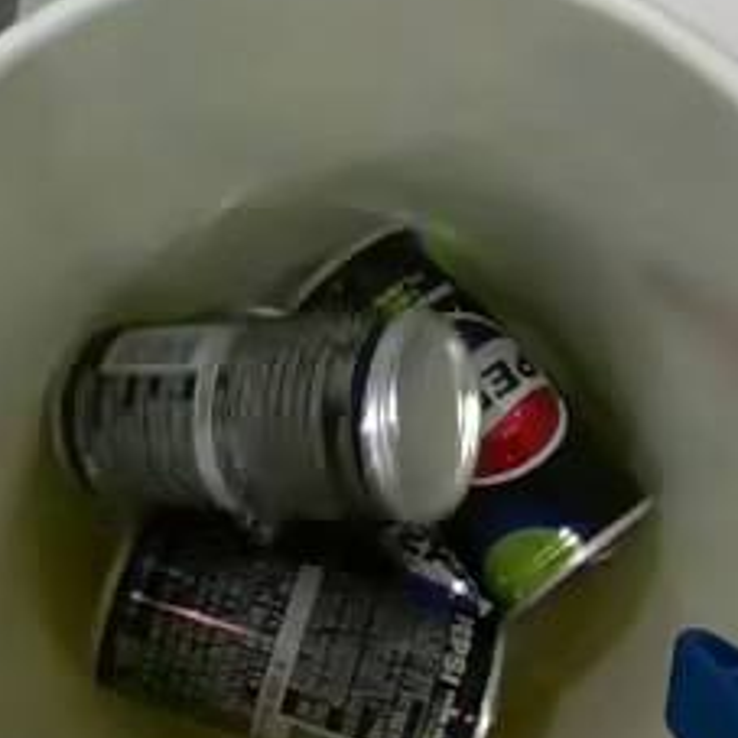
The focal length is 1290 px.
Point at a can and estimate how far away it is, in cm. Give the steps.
Position in the image: (375, 677)
Endpoints: (111, 576), (493, 714)
Size in the image = √((493 - 111)² + (714 - 576)²) = 406 px
Physical size ≈ 10.5 cm
Distance = focal length × physical size / size in the image = 1290 × 10.5 / 406 = 33.4 cm
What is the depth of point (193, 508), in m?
0.344
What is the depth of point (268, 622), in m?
0.335
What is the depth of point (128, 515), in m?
0.359
